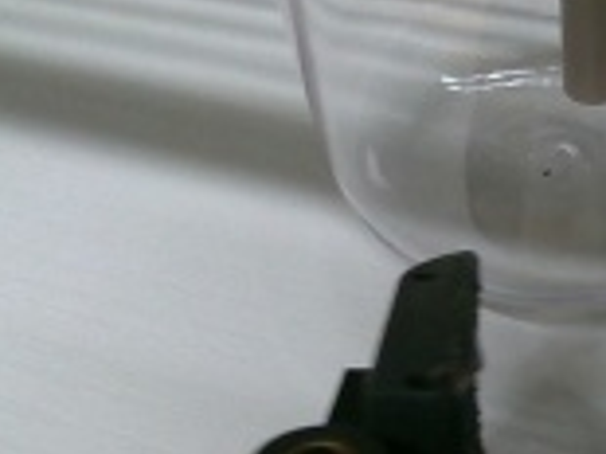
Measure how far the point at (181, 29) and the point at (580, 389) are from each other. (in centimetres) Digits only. 11.5
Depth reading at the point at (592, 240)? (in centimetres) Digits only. 11.6
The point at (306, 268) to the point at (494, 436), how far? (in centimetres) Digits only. 4.2
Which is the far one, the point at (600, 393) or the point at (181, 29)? point at (181, 29)
